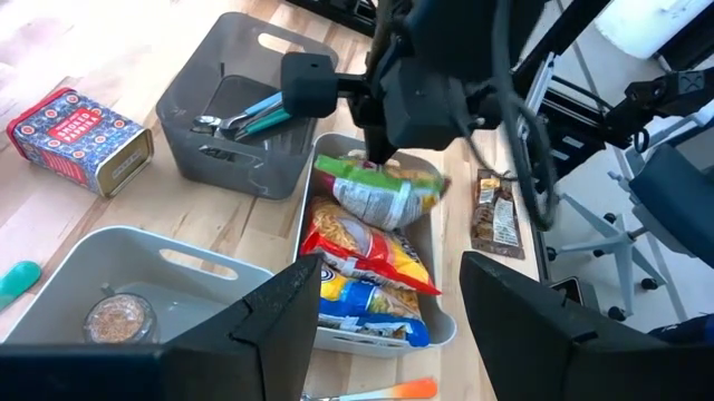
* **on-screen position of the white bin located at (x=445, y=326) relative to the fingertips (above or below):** below
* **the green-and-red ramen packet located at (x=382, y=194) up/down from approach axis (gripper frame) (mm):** 40 down
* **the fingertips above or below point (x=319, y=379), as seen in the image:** above
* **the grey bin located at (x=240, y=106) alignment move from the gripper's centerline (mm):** 158 left / 17 up
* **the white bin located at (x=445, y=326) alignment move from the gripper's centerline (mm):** 61 right / 144 down
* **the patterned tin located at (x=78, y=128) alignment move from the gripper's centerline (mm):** 254 left / 11 up
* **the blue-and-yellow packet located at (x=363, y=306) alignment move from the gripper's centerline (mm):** 9 left / 99 down
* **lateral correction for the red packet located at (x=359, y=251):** left
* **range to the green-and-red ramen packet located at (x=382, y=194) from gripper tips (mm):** 196
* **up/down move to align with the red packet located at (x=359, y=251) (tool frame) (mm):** 72 down
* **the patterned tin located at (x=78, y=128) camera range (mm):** 308
